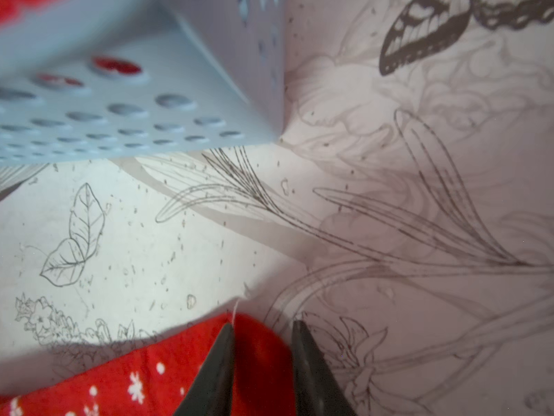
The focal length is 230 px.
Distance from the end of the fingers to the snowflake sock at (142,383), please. Estimated at 6.7 cm.
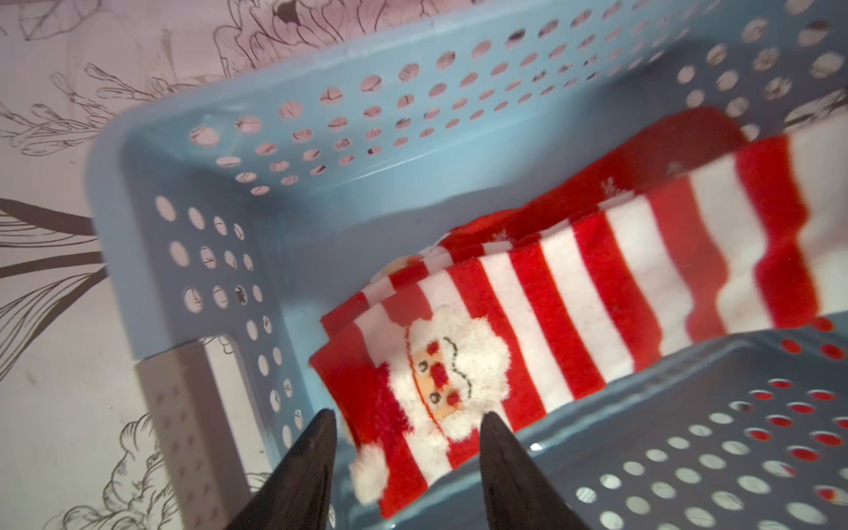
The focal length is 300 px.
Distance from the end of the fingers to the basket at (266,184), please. Estimated at 11.6 cm.
